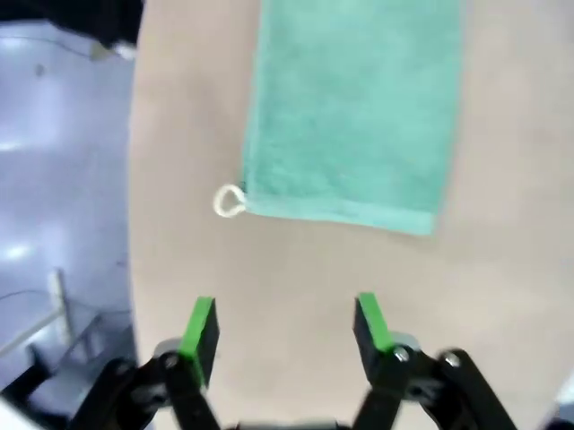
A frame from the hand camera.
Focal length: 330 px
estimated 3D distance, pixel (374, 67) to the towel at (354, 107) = 4 centimeters
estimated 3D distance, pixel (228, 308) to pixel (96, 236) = 135 centimeters
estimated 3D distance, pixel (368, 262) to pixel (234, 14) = 26 centimeters
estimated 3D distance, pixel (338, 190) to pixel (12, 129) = 199 centimeters
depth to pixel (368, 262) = 29 centimeters
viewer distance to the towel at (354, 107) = 26 centimeters
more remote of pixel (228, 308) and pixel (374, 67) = pixel (228, 308)
